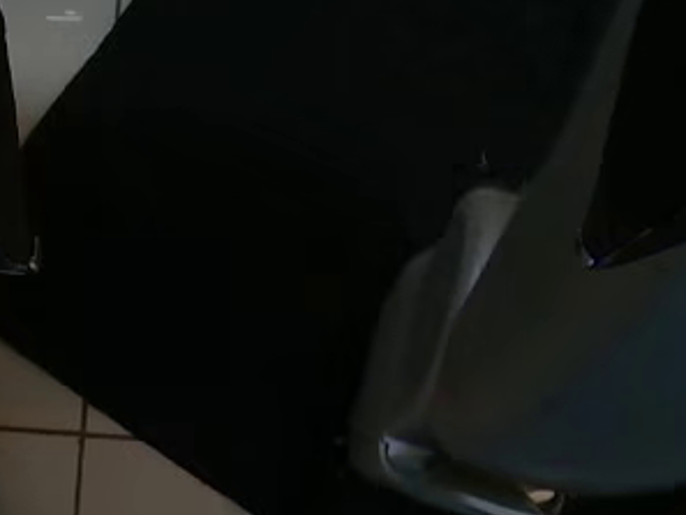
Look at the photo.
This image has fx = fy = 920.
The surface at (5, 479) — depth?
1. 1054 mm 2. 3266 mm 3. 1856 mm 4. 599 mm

4.

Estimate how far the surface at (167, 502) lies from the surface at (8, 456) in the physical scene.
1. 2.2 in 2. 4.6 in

2.

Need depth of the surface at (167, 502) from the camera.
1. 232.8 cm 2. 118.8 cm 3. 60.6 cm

3.

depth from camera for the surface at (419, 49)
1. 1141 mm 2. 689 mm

2.

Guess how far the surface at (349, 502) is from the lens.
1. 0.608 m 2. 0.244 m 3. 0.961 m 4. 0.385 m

1.

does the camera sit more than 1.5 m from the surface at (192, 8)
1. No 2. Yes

1.

